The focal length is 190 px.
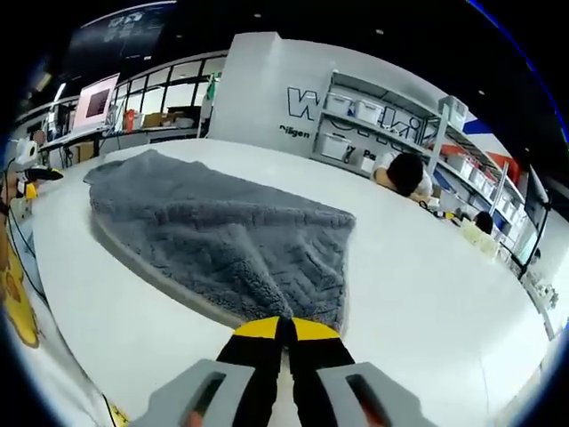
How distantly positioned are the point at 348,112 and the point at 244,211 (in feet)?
7.52

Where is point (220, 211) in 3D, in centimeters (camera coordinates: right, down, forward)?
(-8.3, -2.2, 22.6)

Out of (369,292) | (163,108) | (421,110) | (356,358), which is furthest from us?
(163,108)

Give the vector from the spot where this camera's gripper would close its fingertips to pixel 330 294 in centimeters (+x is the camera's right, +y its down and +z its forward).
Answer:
(3.1, 0.7, 4.0)

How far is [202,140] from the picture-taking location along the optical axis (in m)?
1.05

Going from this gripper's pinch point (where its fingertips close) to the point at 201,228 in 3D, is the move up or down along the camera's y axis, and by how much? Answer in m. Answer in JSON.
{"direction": "up", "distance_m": 0.056}

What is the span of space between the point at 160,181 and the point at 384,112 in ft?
9.43

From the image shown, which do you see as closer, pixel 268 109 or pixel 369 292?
pixel 369 292

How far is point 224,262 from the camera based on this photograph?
16.8 centimetres

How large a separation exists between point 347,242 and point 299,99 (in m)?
2.63

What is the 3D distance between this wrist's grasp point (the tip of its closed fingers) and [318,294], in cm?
4.2

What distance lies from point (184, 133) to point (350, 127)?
2324mm

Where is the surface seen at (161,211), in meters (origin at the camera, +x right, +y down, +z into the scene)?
(-0.157, -0.022, 0.199)

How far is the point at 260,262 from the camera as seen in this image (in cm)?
17.5

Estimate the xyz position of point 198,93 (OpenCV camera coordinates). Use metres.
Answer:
(-1.780, -2.752, 2.788)

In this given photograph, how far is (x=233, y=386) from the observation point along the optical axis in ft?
0.15

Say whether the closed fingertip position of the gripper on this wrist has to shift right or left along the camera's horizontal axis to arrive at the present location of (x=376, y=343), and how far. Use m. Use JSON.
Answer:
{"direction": "right", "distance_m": 0.068}

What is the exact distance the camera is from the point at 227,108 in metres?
2.28

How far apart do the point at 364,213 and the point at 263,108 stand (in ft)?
8.31

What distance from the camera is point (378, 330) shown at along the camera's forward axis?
0.14 m

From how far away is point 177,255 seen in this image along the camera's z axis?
0.16m

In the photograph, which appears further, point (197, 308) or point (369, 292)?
point (369, 292)

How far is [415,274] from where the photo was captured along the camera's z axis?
0.772 feet

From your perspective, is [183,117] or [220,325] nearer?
[220,325]

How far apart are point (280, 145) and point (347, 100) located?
1118mm

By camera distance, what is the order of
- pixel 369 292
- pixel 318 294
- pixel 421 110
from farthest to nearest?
pixel 421 110 → pixel 369 292 → pixel 318 294

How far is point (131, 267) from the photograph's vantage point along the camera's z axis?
13.4cm
